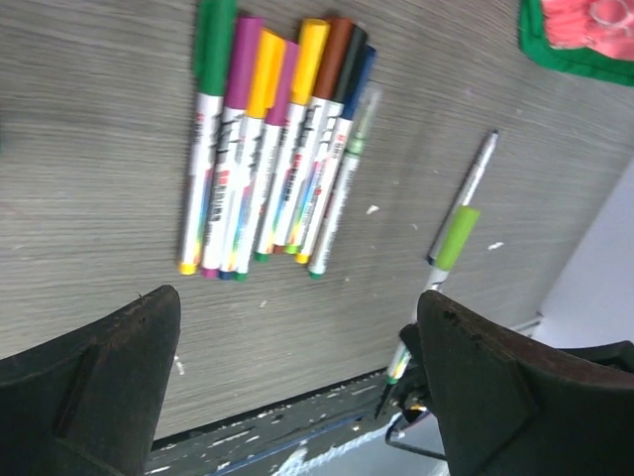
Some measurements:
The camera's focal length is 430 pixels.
<question>Point (x=456, y=262) is further than point (x=618, y=76) by how much, in cm?</question>
<answer>9.5 cm</answer>
<question>Estimate the camera's range to point (x=416, y=393). Give it in cm.</question>
<answer>54.5 cm</answer>
<question>Compute the depth of point (x=252, y=423) in camera coordinates. Give it in cm.</question>
<answer>37.3 cm</answer>
<question>Work out how far point (x=183, y=371) is from the camera's viewpoint. Give it in cm.</question>
<answer>29.0 cm</answer>
<question>Give the depth of point (x=11, y=196) relative to the camera. Give it in cm.</question>
<answer>17.5 cm</answer>
<question>How far is point (x=183, y=371) to point (x=11, y=196), in cm?</question>
<answer>16.3 cm</answer>
<question>how far away is point (x=618, y=76) from point (x=252, y=423)
Give it in cm.</question>
<answer>42.7 cm</answer>
